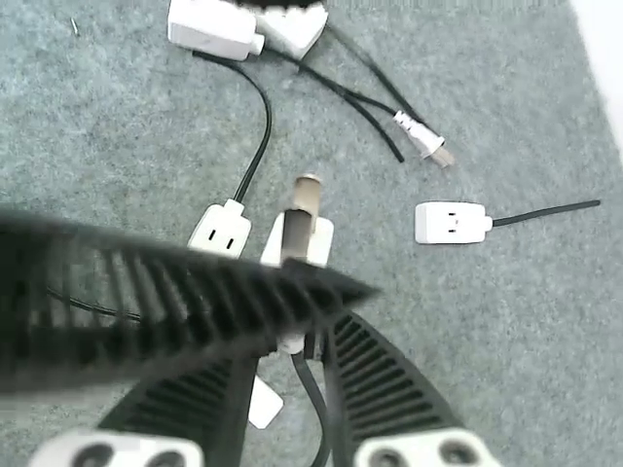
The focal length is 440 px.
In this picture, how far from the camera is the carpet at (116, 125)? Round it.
about 26 cm

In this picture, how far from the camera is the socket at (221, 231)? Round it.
about 26 cm

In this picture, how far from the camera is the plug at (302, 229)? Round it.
about 10 cm

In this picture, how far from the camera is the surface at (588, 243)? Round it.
about 38 cm

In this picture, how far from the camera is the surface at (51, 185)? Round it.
about 25 cm

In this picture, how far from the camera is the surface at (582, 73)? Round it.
about 39 cm

